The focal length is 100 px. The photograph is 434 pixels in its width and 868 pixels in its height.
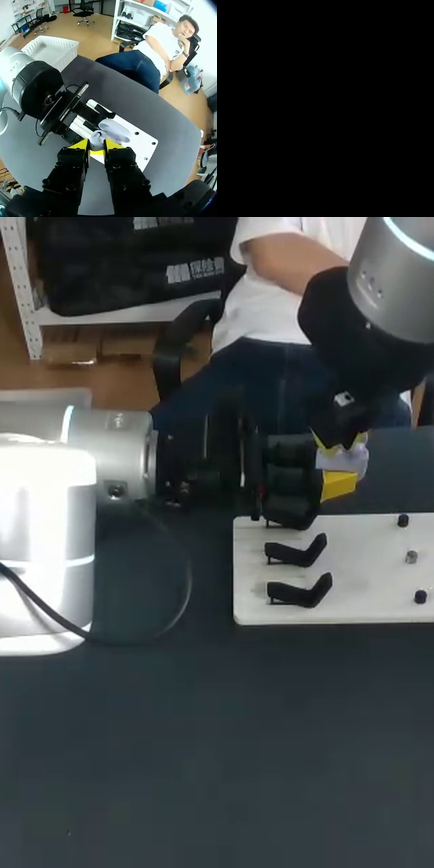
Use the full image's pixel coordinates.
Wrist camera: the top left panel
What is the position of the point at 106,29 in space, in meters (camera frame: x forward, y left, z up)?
(1.803, -0.001, 1.977)

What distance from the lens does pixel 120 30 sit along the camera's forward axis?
4.447 feet

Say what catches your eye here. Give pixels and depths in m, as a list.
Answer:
- earbud [96, 134]: 0.118 m
- open case [114, 129]: 0.117 m

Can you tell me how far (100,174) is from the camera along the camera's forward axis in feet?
0.845

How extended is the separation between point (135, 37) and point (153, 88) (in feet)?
4.494

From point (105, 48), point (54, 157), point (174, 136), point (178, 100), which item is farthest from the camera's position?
point (105, 48)

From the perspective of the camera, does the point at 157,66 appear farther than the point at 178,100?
No

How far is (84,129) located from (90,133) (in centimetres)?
2.5

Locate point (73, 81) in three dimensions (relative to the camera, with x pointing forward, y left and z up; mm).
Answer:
(351, 136, 108)

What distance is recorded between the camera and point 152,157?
0.970ft

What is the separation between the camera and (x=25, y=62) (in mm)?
110

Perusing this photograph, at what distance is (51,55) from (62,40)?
11.1cm

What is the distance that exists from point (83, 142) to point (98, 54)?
1.653 meters

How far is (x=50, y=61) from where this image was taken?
0.377 metres

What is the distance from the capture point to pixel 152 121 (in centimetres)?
34.1

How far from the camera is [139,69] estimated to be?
2.307ft

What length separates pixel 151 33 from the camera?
59.5 cm

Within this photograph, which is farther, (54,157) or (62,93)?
(54,157)
